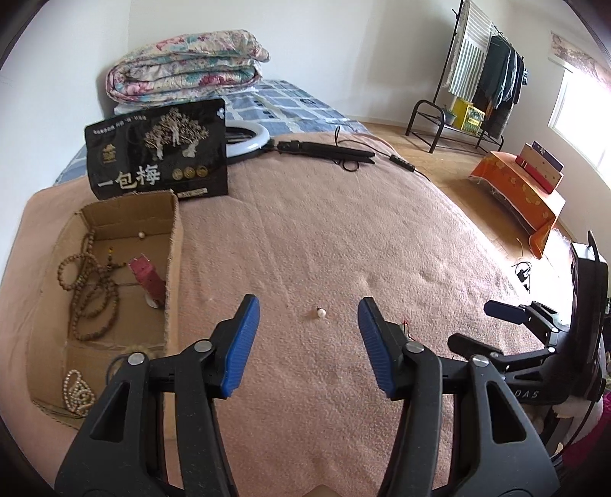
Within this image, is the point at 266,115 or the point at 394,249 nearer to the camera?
the point at 394,249

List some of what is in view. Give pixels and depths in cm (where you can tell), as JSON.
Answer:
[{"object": "small white pearl", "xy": [321, 314], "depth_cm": 23.6}, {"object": "ring light", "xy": [250, 143]}, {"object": "pearl chain", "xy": [78, 394]}, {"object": "pink blanket", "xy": [325, 237], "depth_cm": 31.7}, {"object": "black snack bag", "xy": [159, 151], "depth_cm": 27.7}, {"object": "orange-covered bench", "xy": [519, 195]}]

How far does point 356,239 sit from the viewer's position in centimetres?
32.4

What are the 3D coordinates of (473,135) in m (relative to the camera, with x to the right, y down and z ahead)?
(1.649, -1.042, 1.723)

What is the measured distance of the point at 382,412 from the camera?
0.17 meters

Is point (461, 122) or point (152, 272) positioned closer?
point (152, 272)

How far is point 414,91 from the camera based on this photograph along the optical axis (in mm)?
1707

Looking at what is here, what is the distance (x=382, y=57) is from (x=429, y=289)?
1937 mm

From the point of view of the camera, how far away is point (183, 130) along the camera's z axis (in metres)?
0.28

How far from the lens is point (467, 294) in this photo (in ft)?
0.93

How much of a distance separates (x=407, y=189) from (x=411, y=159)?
1193 mm

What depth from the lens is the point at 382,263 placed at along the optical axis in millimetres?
300

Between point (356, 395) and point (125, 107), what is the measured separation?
1207mm

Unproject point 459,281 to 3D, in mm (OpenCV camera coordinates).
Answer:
(229, 61, 296)

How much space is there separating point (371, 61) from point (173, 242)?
1952mm

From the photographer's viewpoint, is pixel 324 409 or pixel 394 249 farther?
pixel 394 249

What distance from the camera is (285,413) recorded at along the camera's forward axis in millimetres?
164

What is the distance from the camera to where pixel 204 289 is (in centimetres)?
23.7
